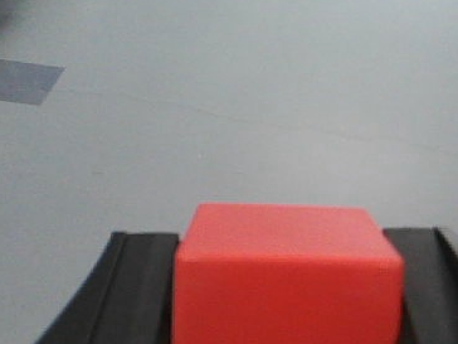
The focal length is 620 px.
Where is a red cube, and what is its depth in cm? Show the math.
Location: (287, 319)
Opposite edges: (173, 314), (402, 314)
Span in pixels = 402 - 173 = 229 px
Actual span ≈ 3.5 cm
Depth = focal length · actual span / span in pixels = 620 · 3.5 / 229 = 9.5 cm
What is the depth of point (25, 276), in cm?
120.9
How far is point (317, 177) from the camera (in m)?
1.370
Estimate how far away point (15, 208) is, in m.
1.307
